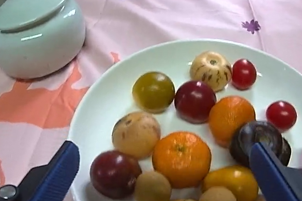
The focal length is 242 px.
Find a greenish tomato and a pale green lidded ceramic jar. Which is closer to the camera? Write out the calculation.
Greenish tomato: at (153, 91), depth ~ 22.4 cm
Pale green lidded ceramic jar: at (36, 35), depth ~ 24.7 cm
Comparison: 22.4 < 24.7
Closer: greenish tomato
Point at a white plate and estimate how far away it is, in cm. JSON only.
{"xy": [100, 103], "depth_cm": 22.9}
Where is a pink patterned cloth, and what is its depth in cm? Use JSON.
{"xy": [281, 24], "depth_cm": 35.7}
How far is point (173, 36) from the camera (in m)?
0.320
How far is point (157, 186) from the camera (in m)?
0.145
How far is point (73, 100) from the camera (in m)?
0.253
